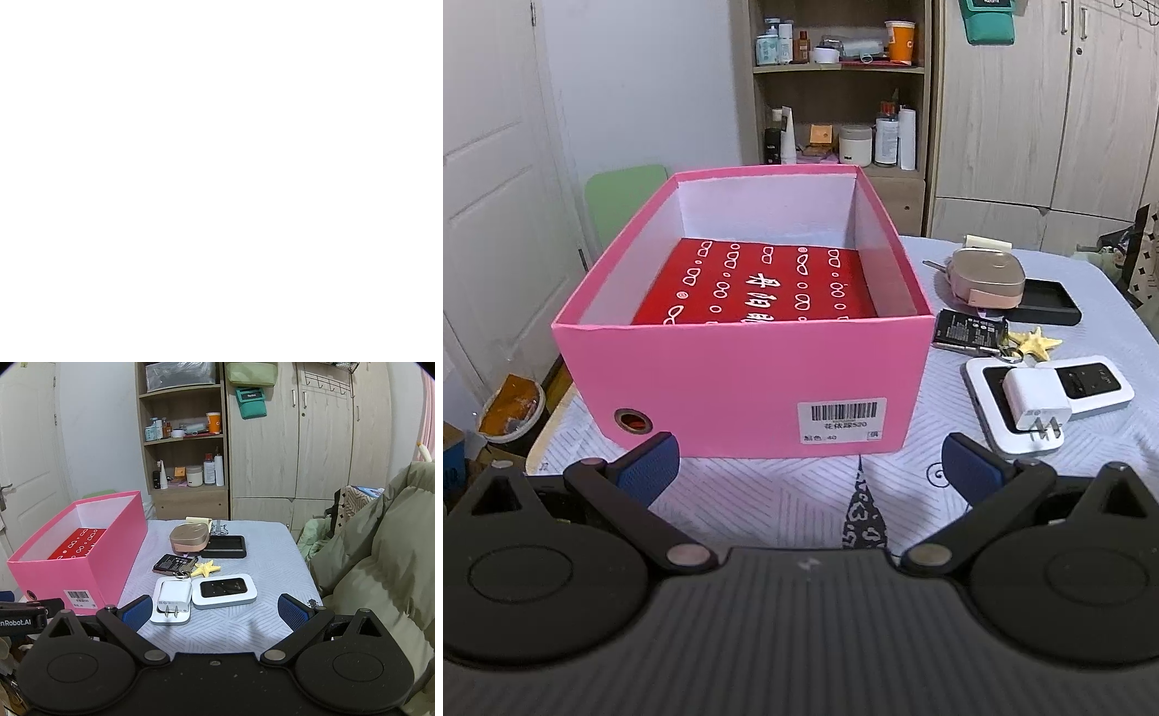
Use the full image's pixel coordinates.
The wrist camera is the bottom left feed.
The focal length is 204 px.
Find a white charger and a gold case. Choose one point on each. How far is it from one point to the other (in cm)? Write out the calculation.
White charger: at (174, 593), depth ≈ 26.3 cm
Gold case: at (188, 538), depth ≈ 36.6 cm
Difference across the image ≈ 8.0 cm
Depth difference = 36.6 − 26.3 = 10.3 cm
Straight-line distance = √(difference across the image² + depth difference²) = √(8.0² + 10.3²) = 13.0 cm
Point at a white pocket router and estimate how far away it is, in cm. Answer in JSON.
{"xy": [224, 589], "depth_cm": 29.4}
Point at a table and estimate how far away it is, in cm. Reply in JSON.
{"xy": [272, 552], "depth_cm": 39.6}
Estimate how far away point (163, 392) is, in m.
0.825
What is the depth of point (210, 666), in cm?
5.3
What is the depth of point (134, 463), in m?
1.342
